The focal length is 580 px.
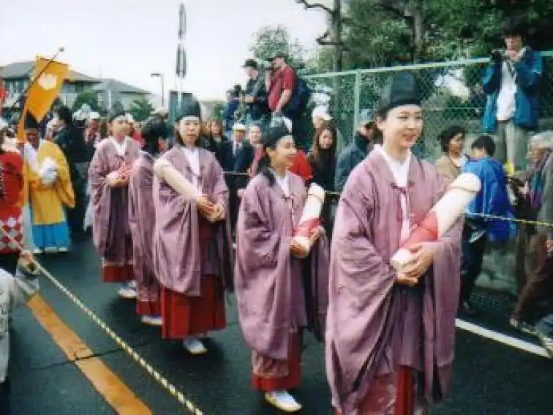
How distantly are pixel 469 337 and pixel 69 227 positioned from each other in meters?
7.19

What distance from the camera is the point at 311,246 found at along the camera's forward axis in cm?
357

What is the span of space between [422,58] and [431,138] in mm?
7702

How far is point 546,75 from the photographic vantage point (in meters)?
5.88

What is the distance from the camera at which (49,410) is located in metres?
3.54

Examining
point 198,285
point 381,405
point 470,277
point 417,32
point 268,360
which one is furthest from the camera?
point 417,32

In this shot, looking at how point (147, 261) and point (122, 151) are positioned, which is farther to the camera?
point (122, 151)

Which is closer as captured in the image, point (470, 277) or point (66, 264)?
point (470, 277)

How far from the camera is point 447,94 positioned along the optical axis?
6.65m

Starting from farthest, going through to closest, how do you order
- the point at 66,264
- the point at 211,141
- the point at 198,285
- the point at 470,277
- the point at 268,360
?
the point at 211,141, the point at 66,264, the point at 470,277, the point at 198,285, the point at 268,360

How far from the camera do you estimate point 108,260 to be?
6031 millimetres

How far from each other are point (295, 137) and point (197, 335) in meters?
4.53

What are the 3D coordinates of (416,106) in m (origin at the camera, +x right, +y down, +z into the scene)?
(0.66, -0.47, 2.71)

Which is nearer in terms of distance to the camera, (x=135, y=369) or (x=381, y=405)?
(x=381, y=405)

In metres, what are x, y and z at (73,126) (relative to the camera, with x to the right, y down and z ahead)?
(-3.33, -1.32, 9.44)

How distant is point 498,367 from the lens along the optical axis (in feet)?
13.7

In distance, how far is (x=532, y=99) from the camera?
5917mm

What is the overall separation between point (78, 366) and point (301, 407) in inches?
67.2

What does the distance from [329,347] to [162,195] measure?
2307 millimetres

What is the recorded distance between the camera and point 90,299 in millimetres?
5917

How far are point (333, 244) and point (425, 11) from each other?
1271cm

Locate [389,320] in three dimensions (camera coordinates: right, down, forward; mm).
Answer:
(516, 514, 2630)

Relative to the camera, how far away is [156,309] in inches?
205
